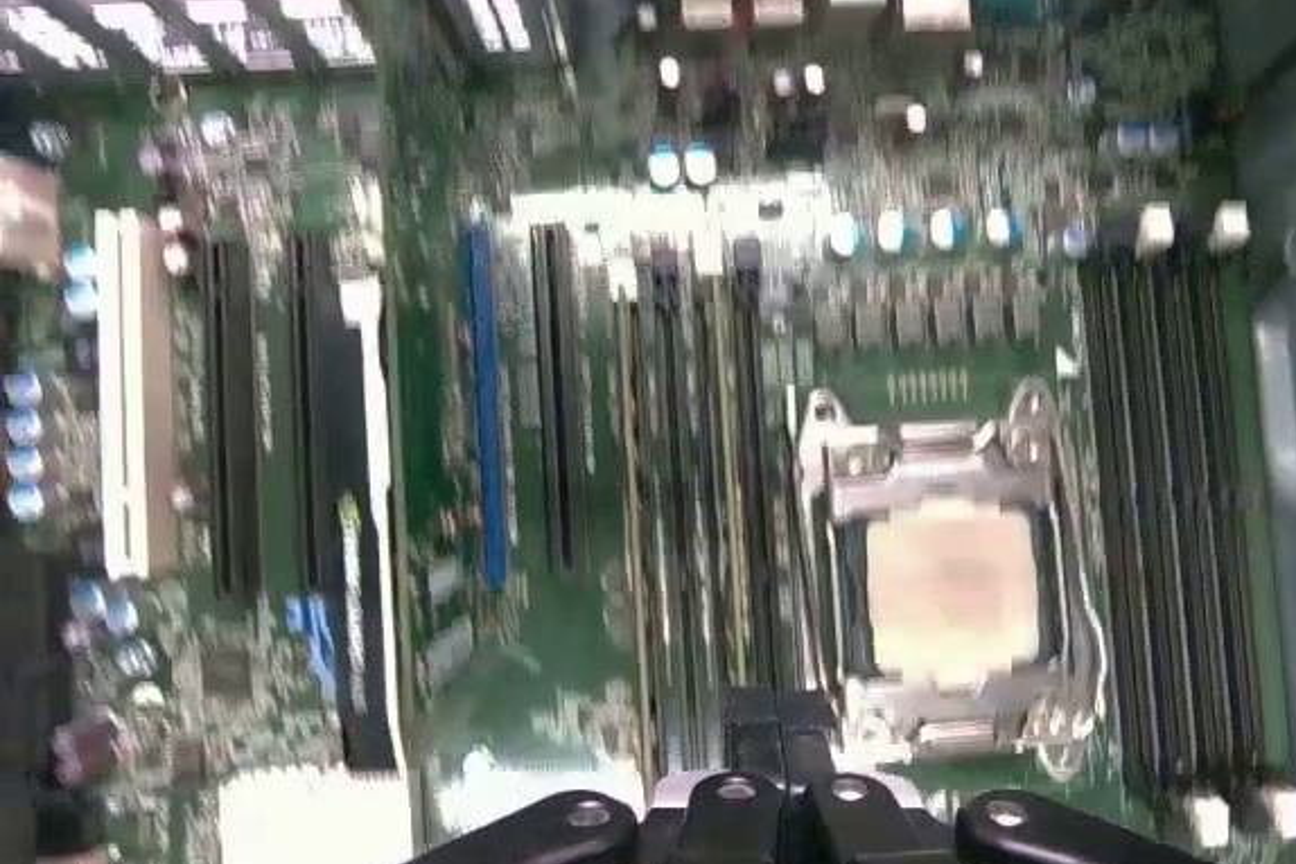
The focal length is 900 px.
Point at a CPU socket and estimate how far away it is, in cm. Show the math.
Position in the image: (951, 632)
Endpoints: (939, 422), (954, 758)
Apparent size = sqrt((954 - 939)^2 + (758 - 422)^2) = 336 px
Real size ≈ 8.5 cm
Distance = focal length * real size / apparent size = 900 * 8.5 / 336 = 22.8 cm
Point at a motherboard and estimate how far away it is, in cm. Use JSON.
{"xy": [468, 429], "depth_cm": 20.4}
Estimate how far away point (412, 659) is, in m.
0.157
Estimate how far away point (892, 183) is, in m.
0.238
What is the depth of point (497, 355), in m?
0.229
